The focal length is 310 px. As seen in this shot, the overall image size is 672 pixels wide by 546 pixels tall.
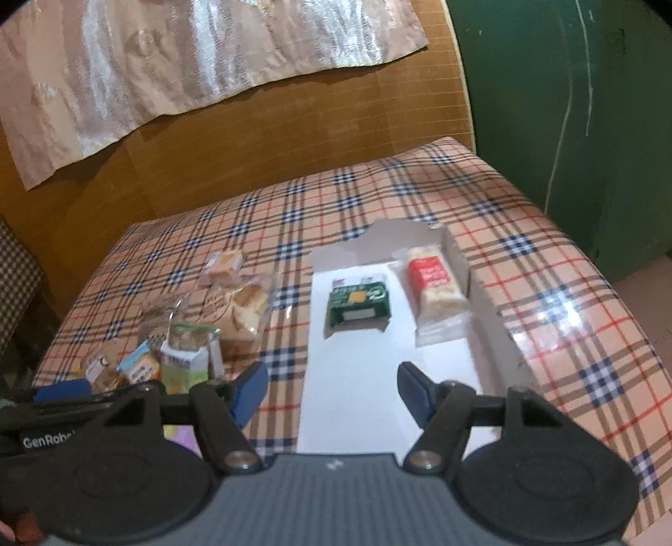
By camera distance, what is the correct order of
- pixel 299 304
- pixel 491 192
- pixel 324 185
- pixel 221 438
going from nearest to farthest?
pixel 221 438
pixel 299 304
pixel 491 192
pixel 324 185

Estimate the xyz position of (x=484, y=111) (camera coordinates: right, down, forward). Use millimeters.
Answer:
(415, -506, 688)

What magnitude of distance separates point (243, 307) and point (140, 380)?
0.148 metres

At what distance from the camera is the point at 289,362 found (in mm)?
301

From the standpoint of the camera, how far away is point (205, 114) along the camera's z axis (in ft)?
2.220

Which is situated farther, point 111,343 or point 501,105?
point 501,105

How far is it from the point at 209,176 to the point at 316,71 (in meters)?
0.409

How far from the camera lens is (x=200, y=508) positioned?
0.041 meters

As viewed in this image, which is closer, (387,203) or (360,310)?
(360,310)

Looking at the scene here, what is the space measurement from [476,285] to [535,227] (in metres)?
0.180

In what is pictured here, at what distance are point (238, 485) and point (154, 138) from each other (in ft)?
2.998

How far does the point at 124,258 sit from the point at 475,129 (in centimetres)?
100.3

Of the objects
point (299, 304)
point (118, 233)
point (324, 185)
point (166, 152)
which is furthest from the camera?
point (118, 233)

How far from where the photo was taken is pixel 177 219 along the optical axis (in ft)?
2.166

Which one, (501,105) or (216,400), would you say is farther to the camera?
(501,105)

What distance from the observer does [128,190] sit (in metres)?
0.743

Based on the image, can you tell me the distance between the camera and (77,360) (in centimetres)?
37.3

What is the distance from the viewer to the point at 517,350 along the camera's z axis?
0.193 m

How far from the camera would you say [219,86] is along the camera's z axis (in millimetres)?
633

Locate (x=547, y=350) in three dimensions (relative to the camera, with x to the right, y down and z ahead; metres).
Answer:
(0.194, 0.051, 0.237)

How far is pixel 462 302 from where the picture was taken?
0.271 m

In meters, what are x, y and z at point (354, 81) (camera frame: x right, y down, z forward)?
(0.052, -0.568, 0.699)

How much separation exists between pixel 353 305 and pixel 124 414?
246mm
